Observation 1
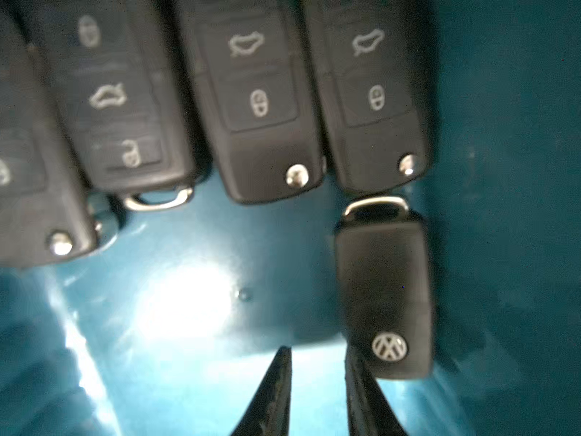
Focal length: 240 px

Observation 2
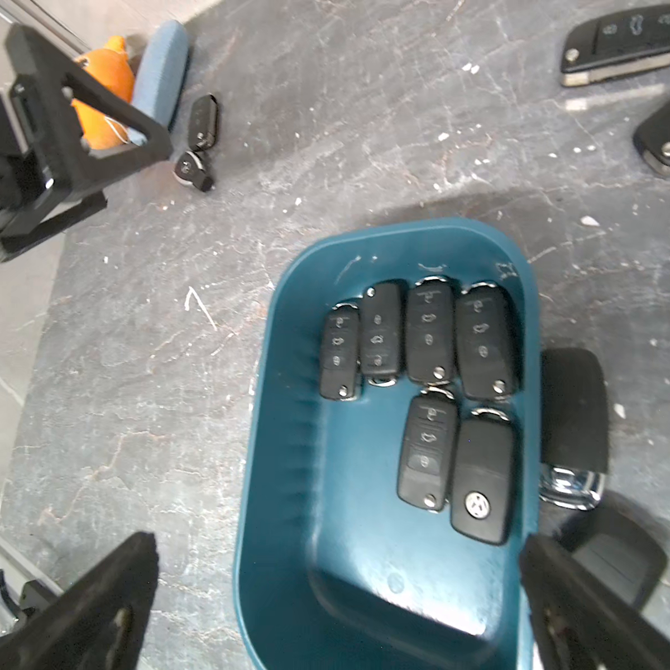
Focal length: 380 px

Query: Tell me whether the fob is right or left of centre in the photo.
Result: right
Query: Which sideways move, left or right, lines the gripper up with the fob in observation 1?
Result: right
